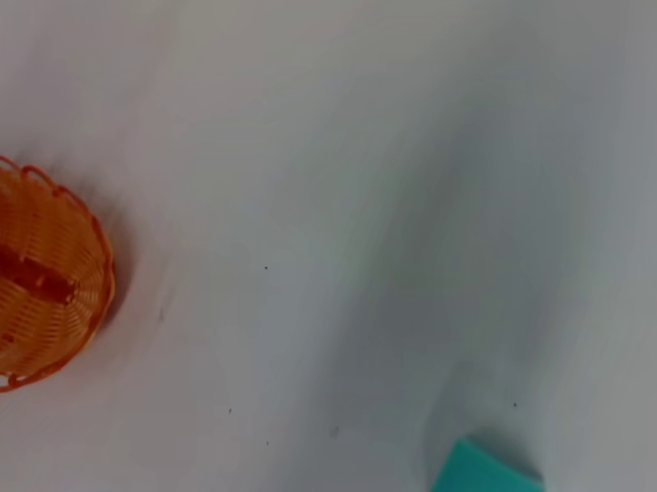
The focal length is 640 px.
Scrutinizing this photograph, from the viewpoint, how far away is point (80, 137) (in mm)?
380

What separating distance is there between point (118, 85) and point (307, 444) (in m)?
0.232

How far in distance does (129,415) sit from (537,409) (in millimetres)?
213

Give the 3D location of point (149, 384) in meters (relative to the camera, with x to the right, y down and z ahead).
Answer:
(-0.089, 0.080, 0.352)

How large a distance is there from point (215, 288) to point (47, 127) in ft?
0.480

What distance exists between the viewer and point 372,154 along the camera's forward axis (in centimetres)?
34.0

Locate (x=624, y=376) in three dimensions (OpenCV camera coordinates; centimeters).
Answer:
(14.7, 6.5, 30.3)

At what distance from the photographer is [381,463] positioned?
1.054ft

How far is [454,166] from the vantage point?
0.330 meters

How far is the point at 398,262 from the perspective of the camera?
331mm

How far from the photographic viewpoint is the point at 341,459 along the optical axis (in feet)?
1.070

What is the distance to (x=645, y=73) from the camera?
318 millimetres

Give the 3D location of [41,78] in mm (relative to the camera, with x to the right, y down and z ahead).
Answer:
(-165, -99, 392)

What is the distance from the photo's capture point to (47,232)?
1.035 feet

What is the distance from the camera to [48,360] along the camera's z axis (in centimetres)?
32.4

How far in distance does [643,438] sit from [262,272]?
0.201m

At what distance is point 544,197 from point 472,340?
80 mm

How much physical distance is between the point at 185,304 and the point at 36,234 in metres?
0.085
